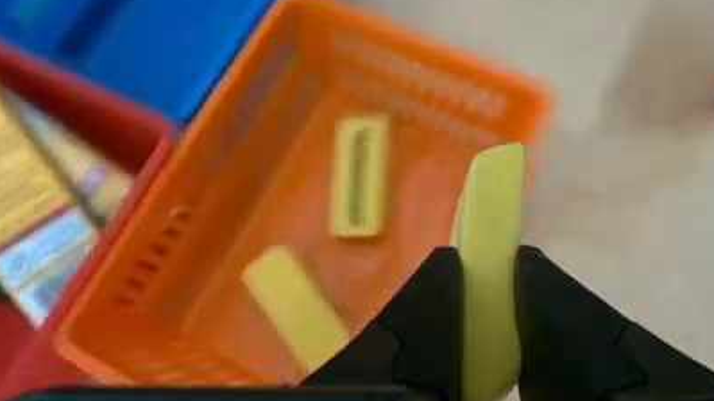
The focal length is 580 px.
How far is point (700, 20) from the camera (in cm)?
27.8
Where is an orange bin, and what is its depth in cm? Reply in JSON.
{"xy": [167, 326], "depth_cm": 22.8}
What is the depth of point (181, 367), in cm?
20.6
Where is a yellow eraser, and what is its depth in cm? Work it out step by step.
Position in the image: (358, 201)
Edge pixels: (356, 236), (363, 116)
Apparent size = √((363 - 356)² + (236 - 116)²) = 120 px
Real size ≈ 5.3 cm
Depth = focal length × real size / apparent size = 580 × 5.3 / 120 = 25.6 cm
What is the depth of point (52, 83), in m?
0.22
